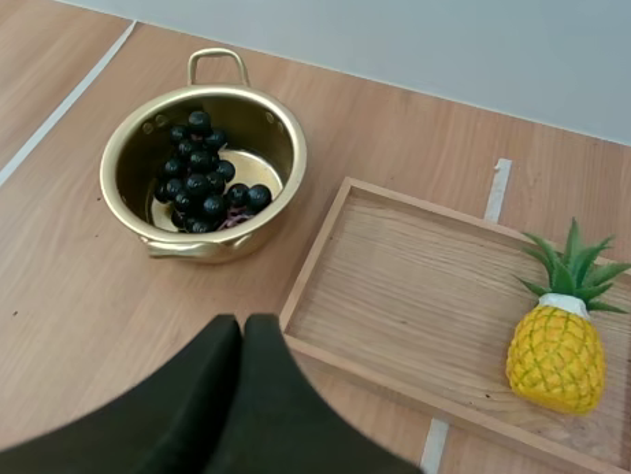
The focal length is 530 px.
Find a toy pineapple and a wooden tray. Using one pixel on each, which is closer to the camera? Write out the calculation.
Toy pineapple: at (555, 367), depth ≈ 32.6 cm
Wooden tray: at (408, 302), depth ≈ 41.2 cm
Compare the depths: 32.6 < 41.2
Closer: toy pineapple
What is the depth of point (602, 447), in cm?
34.9
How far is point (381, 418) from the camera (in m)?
0.37
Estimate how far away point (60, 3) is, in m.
0.66
